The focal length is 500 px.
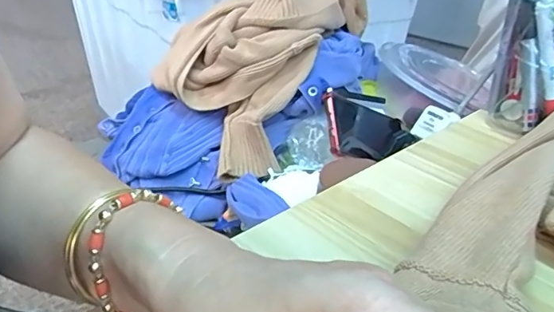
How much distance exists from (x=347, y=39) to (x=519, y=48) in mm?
255

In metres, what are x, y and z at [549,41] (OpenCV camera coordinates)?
(0.268, -0.113, 0.487)

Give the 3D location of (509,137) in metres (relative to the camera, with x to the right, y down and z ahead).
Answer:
(0.250, -0.020, 0.531)

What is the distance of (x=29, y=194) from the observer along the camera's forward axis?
0.26 metres

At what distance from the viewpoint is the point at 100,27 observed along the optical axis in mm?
1393

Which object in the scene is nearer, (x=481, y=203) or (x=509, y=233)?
(x=509, y=233)

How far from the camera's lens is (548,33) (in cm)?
48.9

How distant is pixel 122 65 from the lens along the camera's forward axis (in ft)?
4.22

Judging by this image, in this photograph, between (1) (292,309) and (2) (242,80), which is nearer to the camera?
(1) (292,309)

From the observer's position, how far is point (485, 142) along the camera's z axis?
52.4cm

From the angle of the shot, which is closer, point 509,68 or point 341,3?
point 509,68

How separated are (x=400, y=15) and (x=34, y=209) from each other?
3.765ft

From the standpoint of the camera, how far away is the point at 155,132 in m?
0.70

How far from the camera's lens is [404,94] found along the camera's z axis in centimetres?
78.3

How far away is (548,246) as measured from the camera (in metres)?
0.37

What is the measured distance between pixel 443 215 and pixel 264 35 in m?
0.38

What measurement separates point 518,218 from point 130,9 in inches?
39.74

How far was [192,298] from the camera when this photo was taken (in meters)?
0.18

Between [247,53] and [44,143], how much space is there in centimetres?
37.5

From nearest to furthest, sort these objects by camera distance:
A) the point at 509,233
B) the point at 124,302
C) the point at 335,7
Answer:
the point at 124,302, the point at 509,233, the point at 335,7

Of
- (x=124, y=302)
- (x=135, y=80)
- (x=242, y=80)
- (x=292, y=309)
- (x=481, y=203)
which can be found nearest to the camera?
(x=292, y=309)

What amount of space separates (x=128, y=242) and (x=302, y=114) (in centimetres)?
44.6

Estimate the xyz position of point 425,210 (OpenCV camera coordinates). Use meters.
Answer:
(0.123, 0.045, 0.412)
